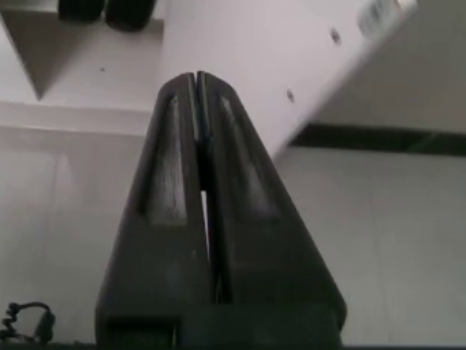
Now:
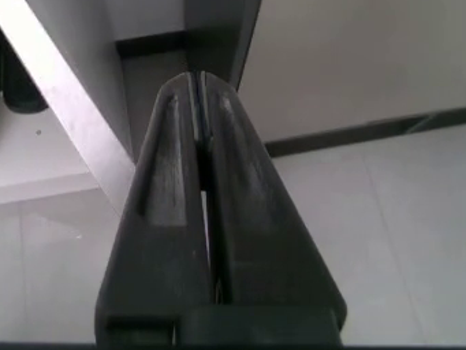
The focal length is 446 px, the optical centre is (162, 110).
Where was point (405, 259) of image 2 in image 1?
[384, 257]
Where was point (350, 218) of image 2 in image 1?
[344, 213]
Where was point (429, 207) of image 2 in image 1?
[414, 219]
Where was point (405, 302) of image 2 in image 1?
[377, 293]
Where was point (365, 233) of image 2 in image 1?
[354, 228]
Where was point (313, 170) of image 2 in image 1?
[321, 165]
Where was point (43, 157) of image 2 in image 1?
[104, 87]
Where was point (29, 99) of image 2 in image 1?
[127, 19]
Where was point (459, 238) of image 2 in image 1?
[434, 251]
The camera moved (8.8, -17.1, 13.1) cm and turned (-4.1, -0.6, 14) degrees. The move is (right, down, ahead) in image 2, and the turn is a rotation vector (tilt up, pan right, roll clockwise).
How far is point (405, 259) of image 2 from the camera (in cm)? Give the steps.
In image 1: (384, 257)
Lens distortion: small
With the camera's turn undone = (384, 257) rotated by (4.1, 0.6, -14) degrees = (411, 166)
Disparity in y = 166 - 259 = -93 px
Pixels from centre = 166 - 110 = 56 px
Depth = (focal length * move down - pixels from centre * move ahead) / disparity = (446 * (-17.1) - 56 * 13.1) / (-93) = (-7626.6 - 733.6) / (-93) = -8360.2 / (-93) = 89.9 cm
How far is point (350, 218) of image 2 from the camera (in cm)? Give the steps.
In image 1: (344, 213)
Lens distortion: small
With the camera's turn undone = (344, 213) rotated by (4.1, 0.6, -14) degrees = (363, 133)
Disparity in y = 133 - 218 = -85 px
Pixels from centre = 133 - 110 = 23 px
Depth = (focal length * move down - pixels from centre * move ahead) / disparity = (446 * (-17.1) - 23 * 13.1) / (-85) = (-7626.6 - 301.3) / (-85) = -7927.9 / (-85) = 93.3 cm
